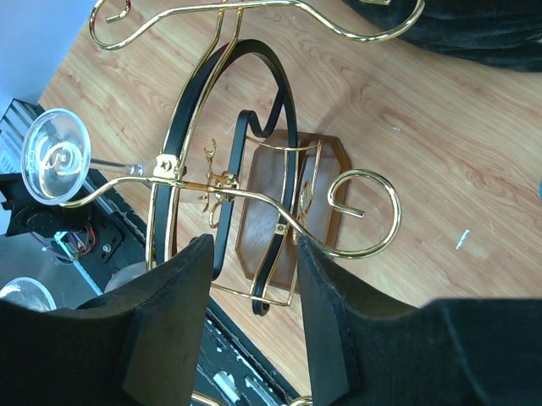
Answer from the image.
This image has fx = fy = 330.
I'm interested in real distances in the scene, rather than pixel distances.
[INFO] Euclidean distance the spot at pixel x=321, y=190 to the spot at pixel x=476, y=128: 19.8 cm.
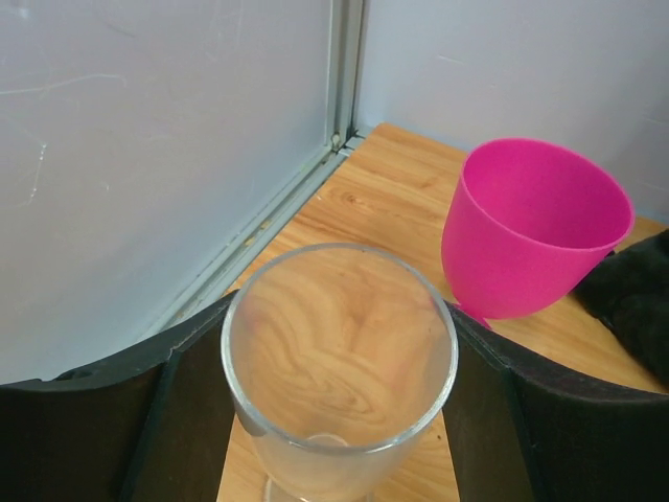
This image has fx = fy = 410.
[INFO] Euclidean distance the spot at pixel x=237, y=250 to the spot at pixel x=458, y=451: 35.9 cm.
